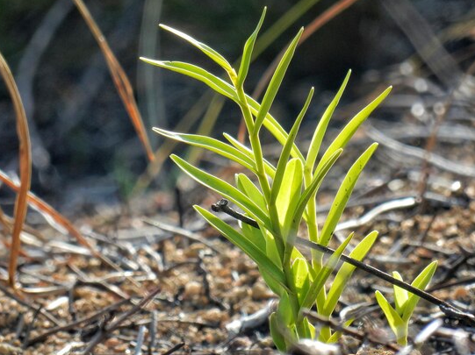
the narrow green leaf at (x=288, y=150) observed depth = 346 mm
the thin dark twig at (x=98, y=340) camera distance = 347 mm
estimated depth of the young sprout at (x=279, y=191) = 367 mm
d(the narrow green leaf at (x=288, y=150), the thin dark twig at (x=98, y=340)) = 85 mm
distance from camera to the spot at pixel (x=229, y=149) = 360 mm
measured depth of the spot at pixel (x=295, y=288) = 364 mm
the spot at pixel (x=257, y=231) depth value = 379 mm
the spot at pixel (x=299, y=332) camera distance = 366 mm
